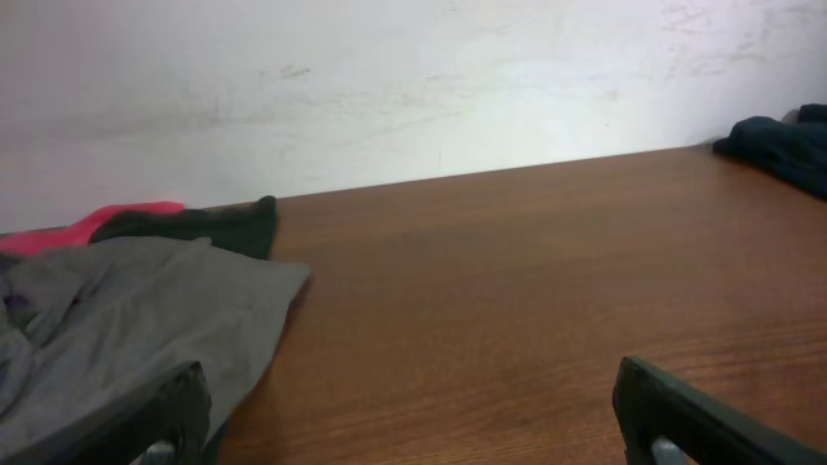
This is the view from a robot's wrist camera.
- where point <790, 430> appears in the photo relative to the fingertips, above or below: below
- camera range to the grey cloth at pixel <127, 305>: 13.2 inches
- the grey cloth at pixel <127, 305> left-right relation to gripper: left
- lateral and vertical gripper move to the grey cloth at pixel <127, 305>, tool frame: left by 9.1 inches, down by 5.0 inches
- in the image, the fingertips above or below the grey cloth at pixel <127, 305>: below
